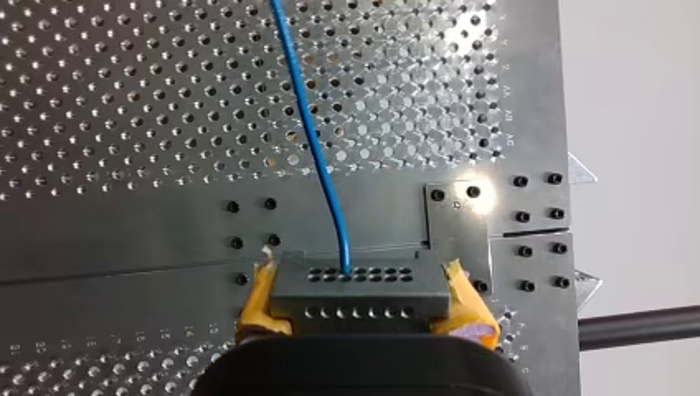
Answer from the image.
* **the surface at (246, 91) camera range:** 40.1 cm
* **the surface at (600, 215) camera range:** 45.1 cm
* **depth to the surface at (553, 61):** 41.8 cm
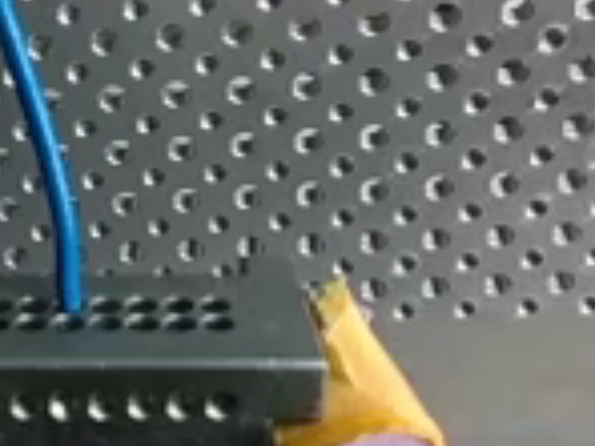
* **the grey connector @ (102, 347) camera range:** 11.5 cm
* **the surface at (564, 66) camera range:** 37.9 cm
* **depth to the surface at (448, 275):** 42.2 cm
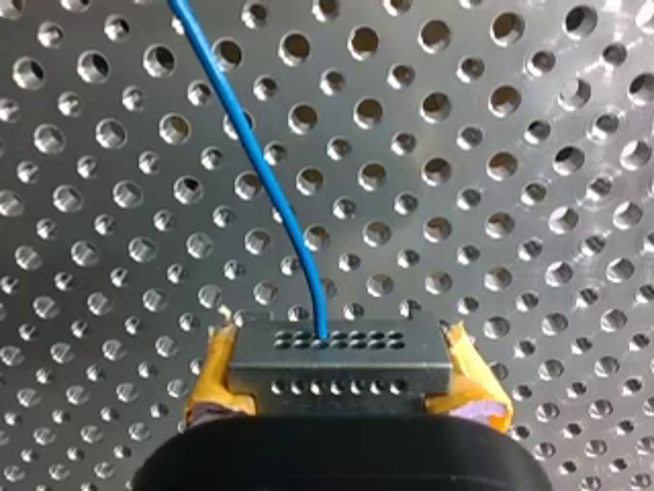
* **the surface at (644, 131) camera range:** 18.7 cm
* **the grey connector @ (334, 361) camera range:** 11.4 cm
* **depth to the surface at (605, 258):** 20.6 cm
